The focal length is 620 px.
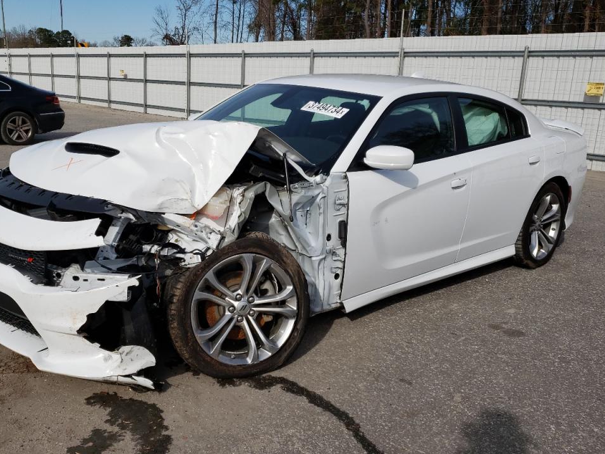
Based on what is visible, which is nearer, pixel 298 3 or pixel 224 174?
pixel 224 174

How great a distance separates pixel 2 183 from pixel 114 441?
169cm

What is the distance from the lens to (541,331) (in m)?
4.27

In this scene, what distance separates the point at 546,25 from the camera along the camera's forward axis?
28.1 m

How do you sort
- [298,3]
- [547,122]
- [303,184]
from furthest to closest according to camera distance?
[298,3] → [547,122] → [303,184]

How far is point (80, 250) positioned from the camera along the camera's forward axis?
2952 mm

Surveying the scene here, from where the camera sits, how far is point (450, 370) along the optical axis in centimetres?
363

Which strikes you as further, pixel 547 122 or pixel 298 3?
pixel 298 3

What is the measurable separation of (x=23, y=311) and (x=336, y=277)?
1.73 m

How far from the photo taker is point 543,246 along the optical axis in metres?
5.60

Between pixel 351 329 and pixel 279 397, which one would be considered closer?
pixel 279 397

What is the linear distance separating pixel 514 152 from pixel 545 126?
3.43ft

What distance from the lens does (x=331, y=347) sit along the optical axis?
3824 mm

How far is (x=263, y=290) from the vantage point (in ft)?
11.3

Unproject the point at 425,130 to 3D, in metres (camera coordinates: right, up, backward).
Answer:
(0.85, 0.67, -4.36)

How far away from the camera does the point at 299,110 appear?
432 centimetres

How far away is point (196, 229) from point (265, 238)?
409mm

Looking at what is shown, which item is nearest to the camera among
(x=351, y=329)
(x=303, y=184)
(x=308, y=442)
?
(x=308, y=442)

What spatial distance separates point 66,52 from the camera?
26648mm

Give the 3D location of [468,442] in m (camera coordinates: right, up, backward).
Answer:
(0.77, -1.00, -2.90)

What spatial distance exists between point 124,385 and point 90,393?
0.18 meters

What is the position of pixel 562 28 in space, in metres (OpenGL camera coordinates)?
(11.81, 9.01, -28.82)

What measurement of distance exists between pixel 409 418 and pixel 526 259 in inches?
111
